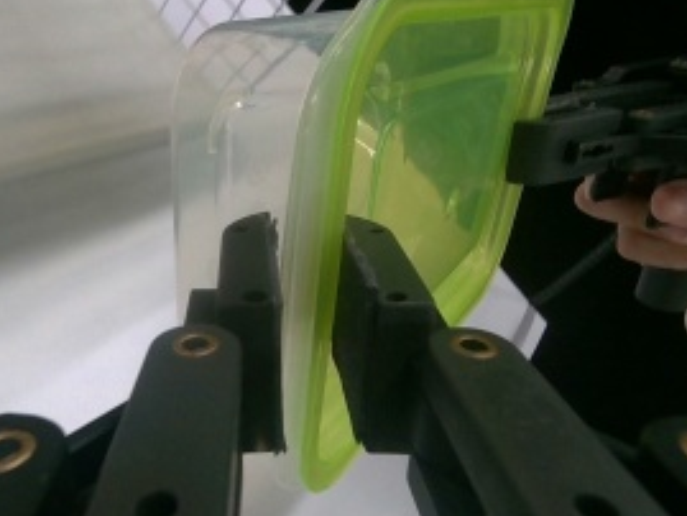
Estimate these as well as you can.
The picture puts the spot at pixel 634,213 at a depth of 25.3 centimeters.
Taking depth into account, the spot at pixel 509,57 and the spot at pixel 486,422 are 16.0 centimeters apart.
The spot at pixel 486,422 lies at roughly 6.4 centimeters from the camera.
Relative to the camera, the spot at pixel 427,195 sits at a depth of 20.2 centimeters.
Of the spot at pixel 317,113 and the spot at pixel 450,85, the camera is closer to the spot at pixel 317,113.
